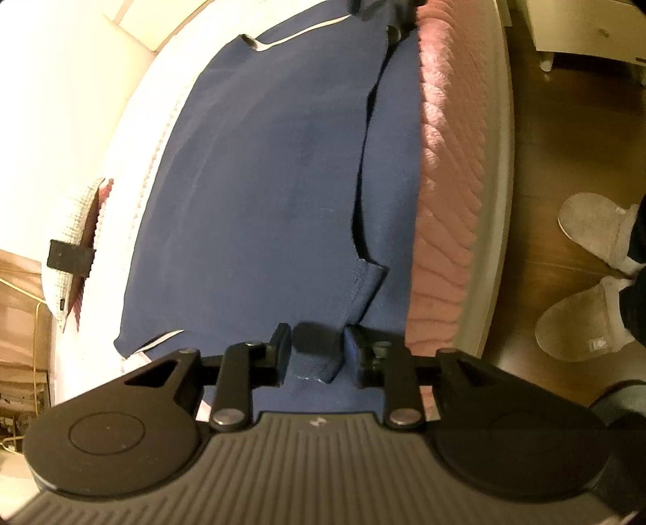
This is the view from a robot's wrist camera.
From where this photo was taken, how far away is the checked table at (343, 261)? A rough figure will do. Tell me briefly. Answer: I don't see the checked table anywhere in the frame.
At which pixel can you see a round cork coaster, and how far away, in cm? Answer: I don't see the round cork coaster anywhere in the frame.
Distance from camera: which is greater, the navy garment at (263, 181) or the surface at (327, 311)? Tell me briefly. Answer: That's the navy garment at (263, 181).
